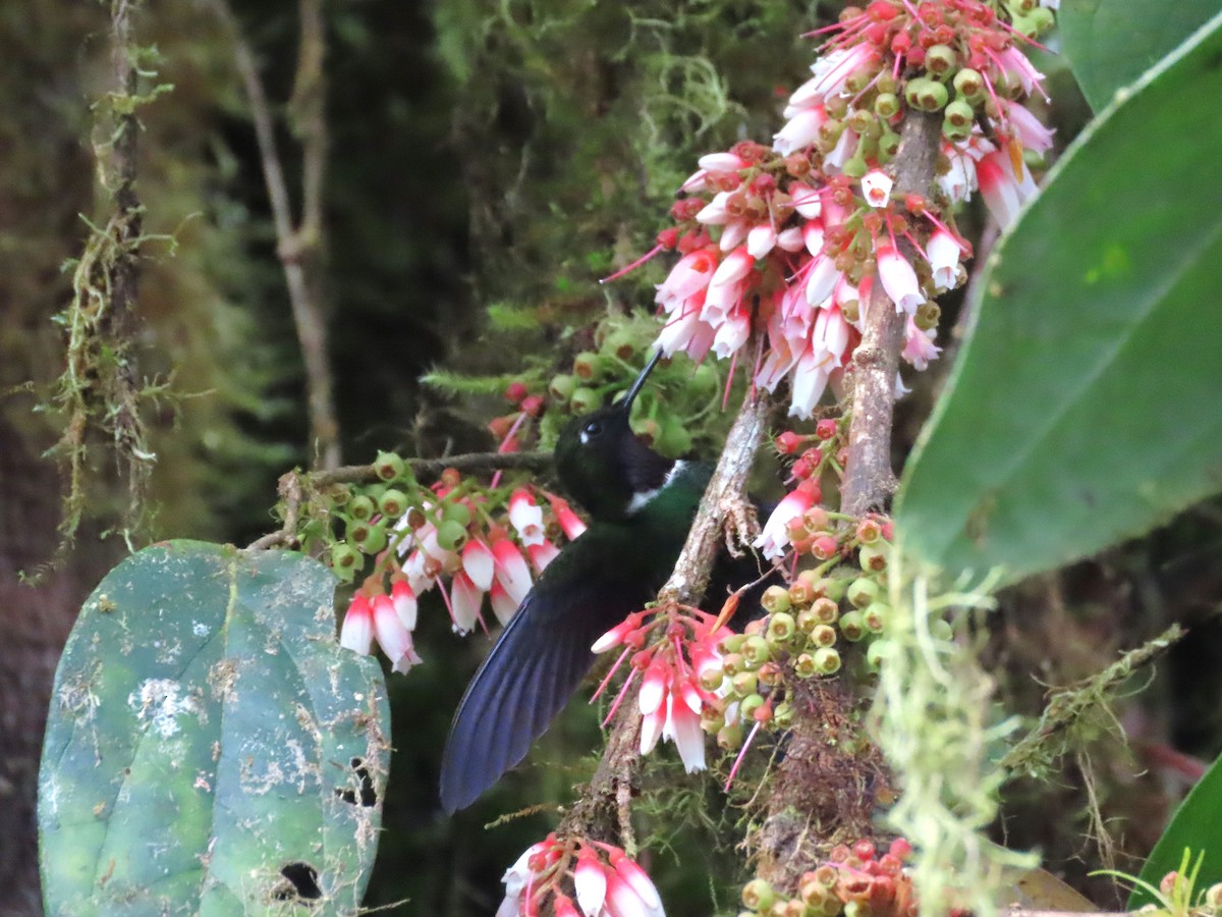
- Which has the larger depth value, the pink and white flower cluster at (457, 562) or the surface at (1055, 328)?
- The pink and white flower cluster at (457, 562)
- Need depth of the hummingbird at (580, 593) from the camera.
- Approximately 0.496 m
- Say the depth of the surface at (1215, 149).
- Approximately 0.320 m
